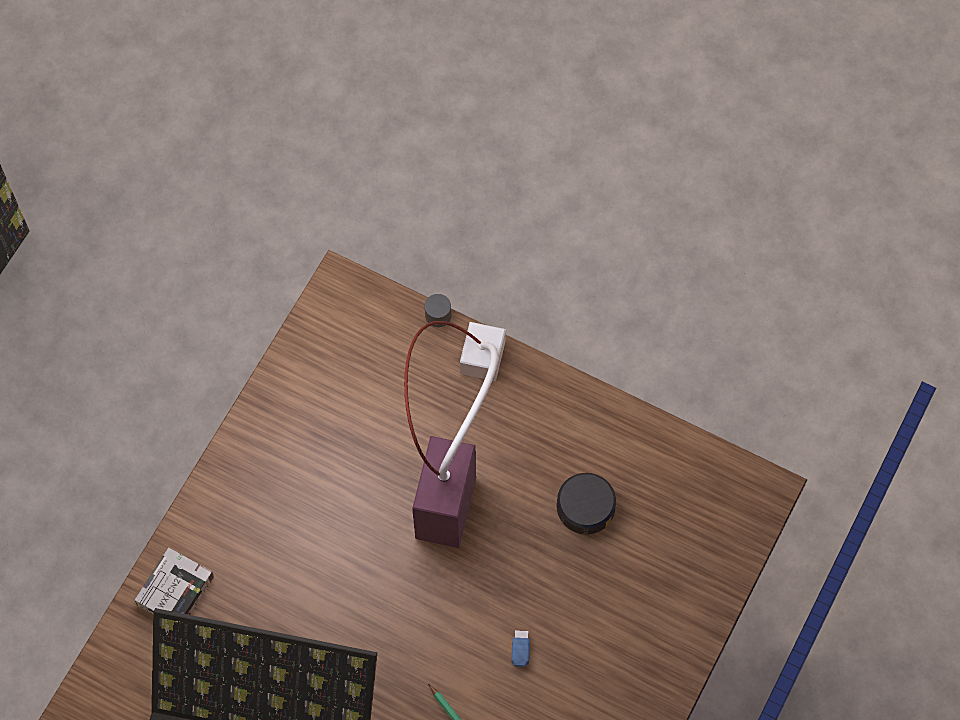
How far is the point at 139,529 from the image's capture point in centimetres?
396.3

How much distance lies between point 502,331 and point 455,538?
12.89 inches

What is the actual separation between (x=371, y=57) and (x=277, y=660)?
1.776 metres

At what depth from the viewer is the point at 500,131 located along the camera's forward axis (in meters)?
4.287

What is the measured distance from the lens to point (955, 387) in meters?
4.065

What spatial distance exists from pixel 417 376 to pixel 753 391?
3.452ft

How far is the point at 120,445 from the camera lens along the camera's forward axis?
4028 mm

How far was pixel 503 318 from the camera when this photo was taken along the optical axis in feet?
13.538

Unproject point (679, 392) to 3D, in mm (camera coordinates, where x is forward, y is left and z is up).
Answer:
(4064, -377, -61)

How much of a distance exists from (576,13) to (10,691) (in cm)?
175.0

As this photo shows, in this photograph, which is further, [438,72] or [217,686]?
[438,72]

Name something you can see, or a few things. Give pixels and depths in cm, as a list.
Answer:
- plug (520,649): 302.7 cm
- can (586,503): 309.1 cm

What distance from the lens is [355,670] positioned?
2.885 m

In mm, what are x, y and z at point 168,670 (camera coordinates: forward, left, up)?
(2946, 426, -425)

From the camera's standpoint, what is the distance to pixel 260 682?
9.608 ft

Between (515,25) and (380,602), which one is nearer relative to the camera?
(380,602)

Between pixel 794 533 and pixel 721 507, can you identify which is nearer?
pixel 721 507

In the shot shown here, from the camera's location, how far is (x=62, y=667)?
3.861m
